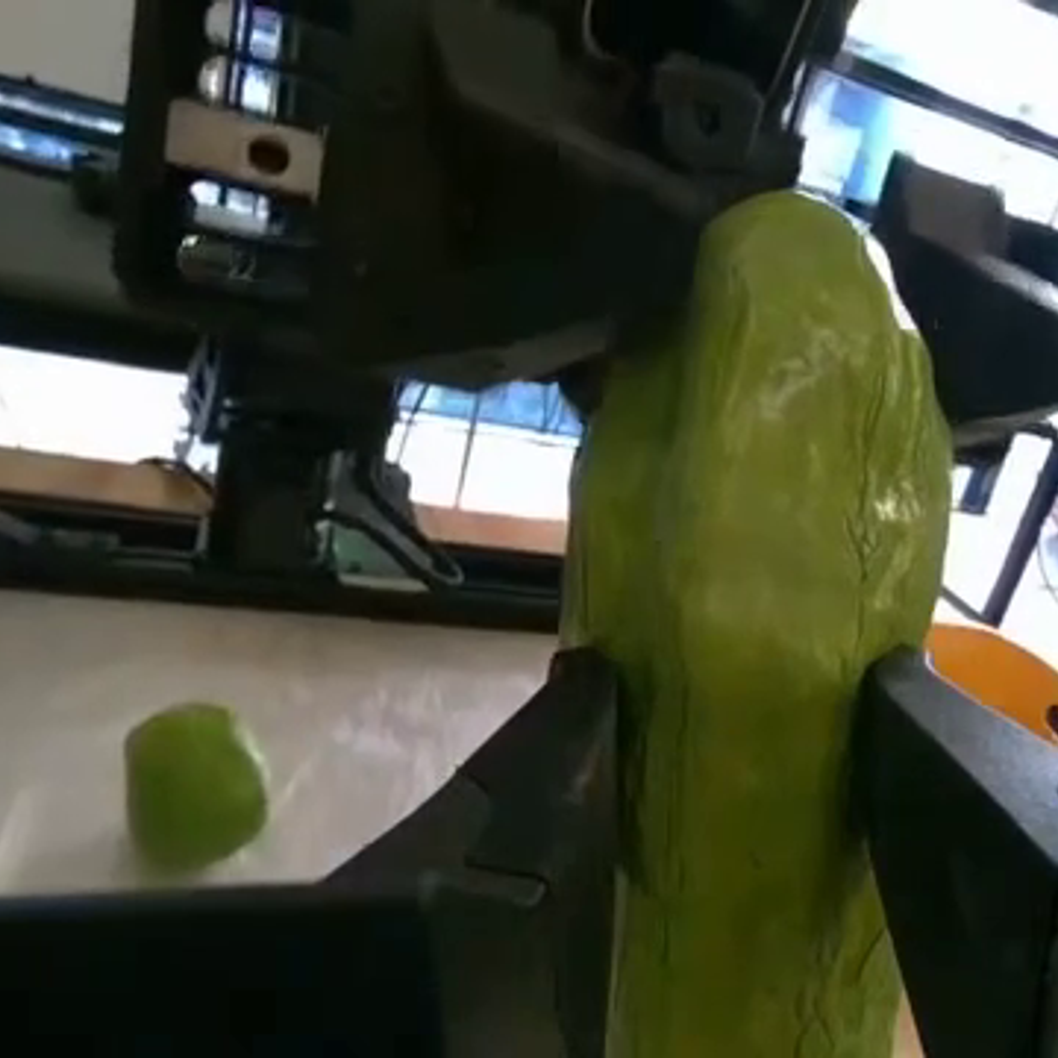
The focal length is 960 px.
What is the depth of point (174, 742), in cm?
30.2
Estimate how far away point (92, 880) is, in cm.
29.7
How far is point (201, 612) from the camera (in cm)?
46.4
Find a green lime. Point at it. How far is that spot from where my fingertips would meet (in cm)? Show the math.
Where the fingertips would meet: at (759, 695), depth: about 10.9 cm
Green lime: at (192, 753), depth: about 30.1 cm
Forward = object depth - fingertip depth = 30.1 - 10.9 = 19.2 cm
Right of the fingertips: about -16.1 cm
Down from the fingertips: about 5.2 cm
Total distance = sqrt(forward^2 + right^2 + down^2) = sqrt(19.2^2 + (-16.1)^2 + 5.2^2) = 25.6 cm
